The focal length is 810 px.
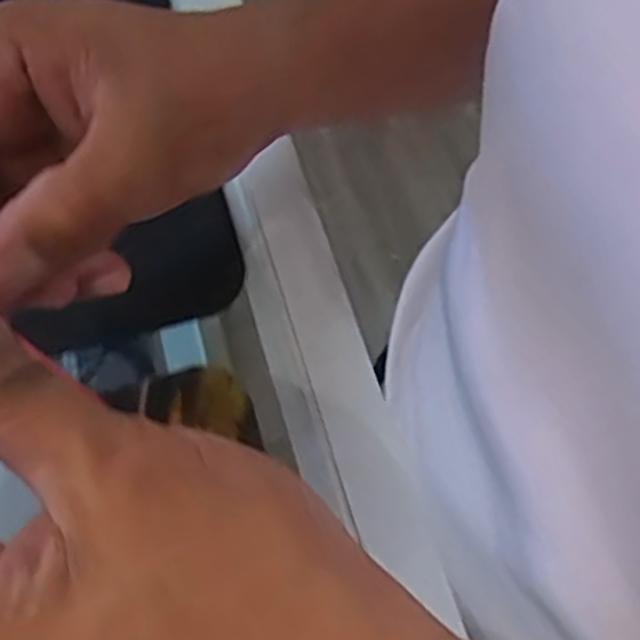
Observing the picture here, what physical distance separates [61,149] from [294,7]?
105mm

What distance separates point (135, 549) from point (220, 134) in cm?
11.5

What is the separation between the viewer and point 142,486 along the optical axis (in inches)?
6.61

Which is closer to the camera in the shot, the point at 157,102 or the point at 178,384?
the point at 157,102

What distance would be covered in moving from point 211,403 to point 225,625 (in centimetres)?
15.1

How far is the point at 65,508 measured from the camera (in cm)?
16.7

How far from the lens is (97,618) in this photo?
0.16m

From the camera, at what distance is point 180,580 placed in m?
0.16

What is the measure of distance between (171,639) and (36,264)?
0.09m

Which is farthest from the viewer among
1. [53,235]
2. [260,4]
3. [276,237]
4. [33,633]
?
[276,237]

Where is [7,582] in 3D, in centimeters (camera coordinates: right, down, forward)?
(-6.2, 5.2, 16.3)

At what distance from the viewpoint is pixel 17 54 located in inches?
7.97

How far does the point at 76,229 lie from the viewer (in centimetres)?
19.5

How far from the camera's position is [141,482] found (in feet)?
0.55

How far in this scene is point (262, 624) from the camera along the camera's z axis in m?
0.17

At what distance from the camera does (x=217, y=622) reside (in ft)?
0.54

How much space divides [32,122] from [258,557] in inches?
5.14

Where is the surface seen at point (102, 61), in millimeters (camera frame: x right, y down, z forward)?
(-58, -69, 207)

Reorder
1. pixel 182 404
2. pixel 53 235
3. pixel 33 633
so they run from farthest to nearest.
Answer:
pixel 182 404, pixel 53 235, pixel 33 633

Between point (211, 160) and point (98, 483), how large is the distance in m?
0.10

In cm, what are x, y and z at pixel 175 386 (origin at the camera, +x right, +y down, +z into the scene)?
(-5.5, 2.5, 31.2)

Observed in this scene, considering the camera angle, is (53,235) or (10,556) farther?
(53,235)
